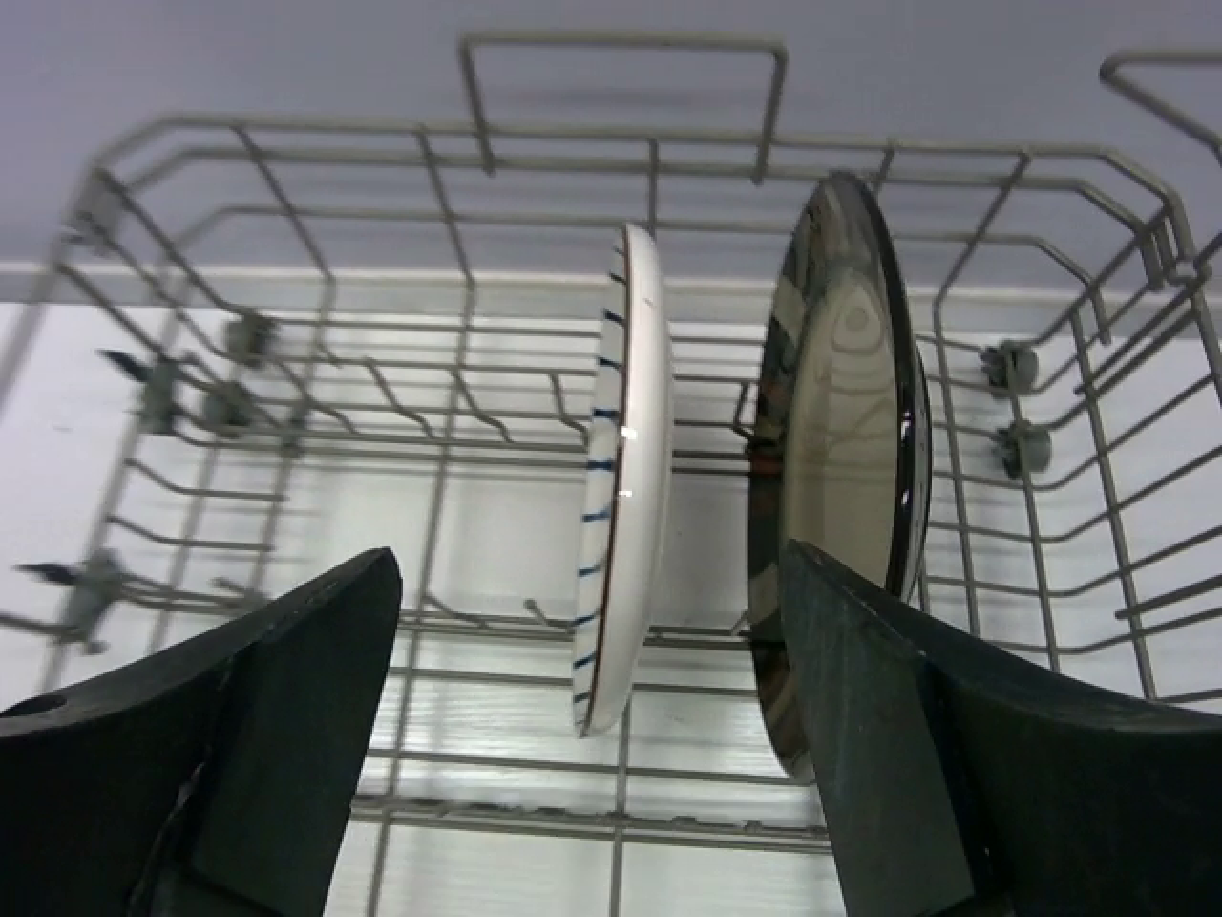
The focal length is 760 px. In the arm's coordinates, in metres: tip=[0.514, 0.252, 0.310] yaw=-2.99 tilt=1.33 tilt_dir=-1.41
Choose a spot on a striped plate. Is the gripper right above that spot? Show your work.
Striped plate: pixel (621, 478)
Where the gripper would land: (608, 652)
Offset right in the image ≈ 0.005 m
Offset up in the image ≈ 0.041 m
Image right, in the arm's axes = (cos(yaw), sin(yaw)) = (cos(-2.99), sin(-2.99)) = (-0.989, -0.151)
Image up, in the arm's axes = (-sin(yaw), cos(yaw)) = (0.151, -0.989)
Move = offset right × image right + offset up × image up = 0.005 × (-0.989, -0.151) + 0.041 × (0.151, -0.989) = (0.001, -0.041) m
Target = tip + move = (0.514, 0.252) + (0.001, -0.041) = (0.515, 0.211) m
Distance to move = √(0.001² + (-0.041)²) = 0.041 m
Lined up (within 0.02 m)? 0.041 ≥ 0.02, so no
